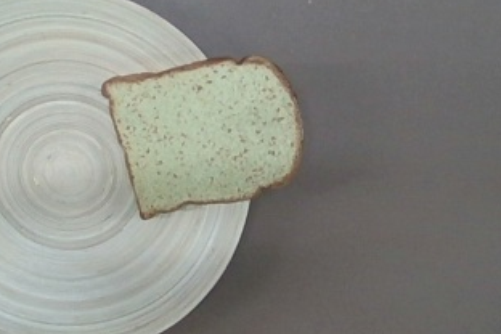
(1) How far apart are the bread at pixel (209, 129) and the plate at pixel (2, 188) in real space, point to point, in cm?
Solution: ~18.4 centimetres.
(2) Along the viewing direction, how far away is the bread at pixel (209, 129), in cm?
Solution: ~47.2 centimetres.
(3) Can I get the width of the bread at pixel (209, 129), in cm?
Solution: ~13.9 centimetres.
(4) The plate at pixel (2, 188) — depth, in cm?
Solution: ~52.2 centimetres.
